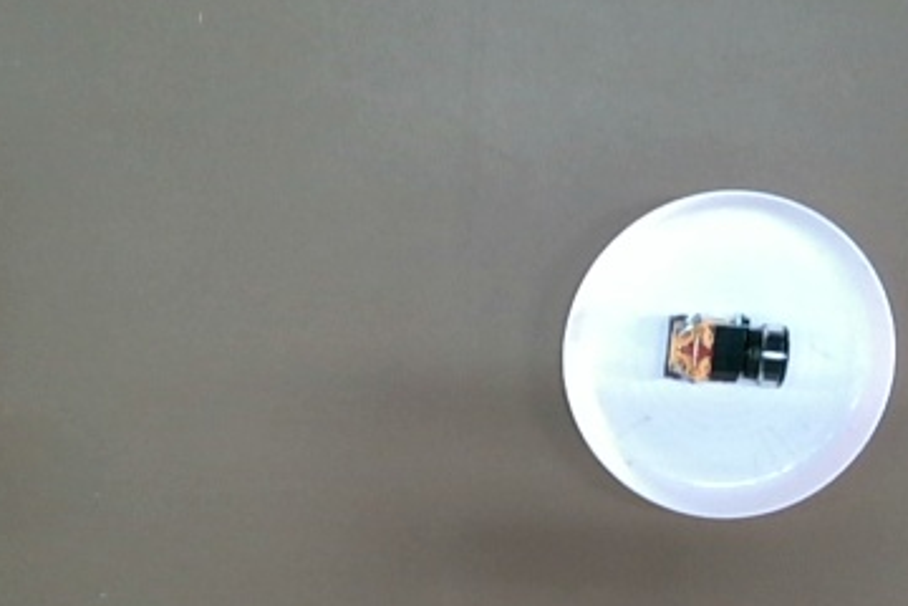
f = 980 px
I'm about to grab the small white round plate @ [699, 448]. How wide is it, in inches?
It's about 7 inches across.
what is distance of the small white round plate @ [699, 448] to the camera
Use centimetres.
It's about 57 centimetres away.
